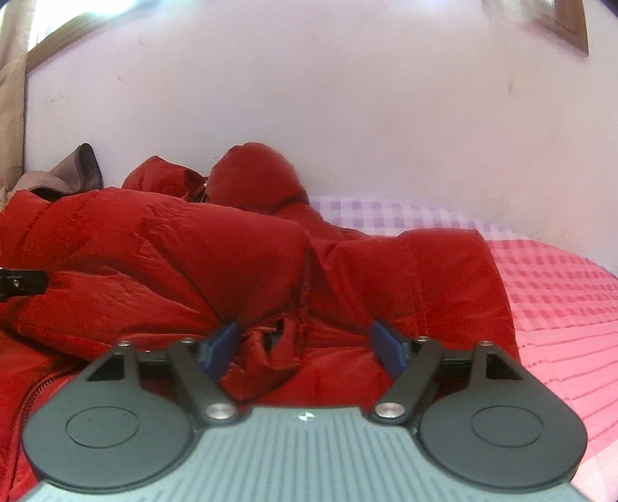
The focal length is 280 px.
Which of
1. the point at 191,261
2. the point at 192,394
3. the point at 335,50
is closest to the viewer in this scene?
the point at 192,394

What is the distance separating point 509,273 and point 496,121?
0.205 meters

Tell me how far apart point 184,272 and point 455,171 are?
354mm

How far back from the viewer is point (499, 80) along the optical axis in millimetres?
263

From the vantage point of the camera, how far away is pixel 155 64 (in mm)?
330

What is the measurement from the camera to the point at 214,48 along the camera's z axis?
0.312m

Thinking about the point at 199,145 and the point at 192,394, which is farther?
the point at 199,145

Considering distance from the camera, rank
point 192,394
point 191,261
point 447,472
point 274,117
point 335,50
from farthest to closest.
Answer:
1. point 274,117
2. point 335,50
3. point 191,261
4. point 192,394
5. point 447,472

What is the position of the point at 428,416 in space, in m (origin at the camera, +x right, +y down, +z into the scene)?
(0.028, 0.033, 0.053)

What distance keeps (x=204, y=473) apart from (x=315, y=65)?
39.7 cm

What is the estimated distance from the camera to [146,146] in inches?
15.82

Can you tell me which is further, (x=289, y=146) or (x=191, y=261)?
(x=289, y=146)

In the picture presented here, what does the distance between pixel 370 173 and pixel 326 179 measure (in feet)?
0.193

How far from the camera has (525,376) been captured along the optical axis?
61mm

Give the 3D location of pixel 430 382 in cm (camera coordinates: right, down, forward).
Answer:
(3.6, 3.3, 6.9)

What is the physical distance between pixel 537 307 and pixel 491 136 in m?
0.232

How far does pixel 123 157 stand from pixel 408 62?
473mm

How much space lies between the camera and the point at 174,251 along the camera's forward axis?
14.1 cm

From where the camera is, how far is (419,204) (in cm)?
36.5

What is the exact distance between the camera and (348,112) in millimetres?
331

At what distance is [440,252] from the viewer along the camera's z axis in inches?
6.68

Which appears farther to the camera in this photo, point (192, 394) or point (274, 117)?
point (274, 117)

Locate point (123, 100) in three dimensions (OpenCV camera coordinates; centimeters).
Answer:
(-30.2, -27.6, 36.6)
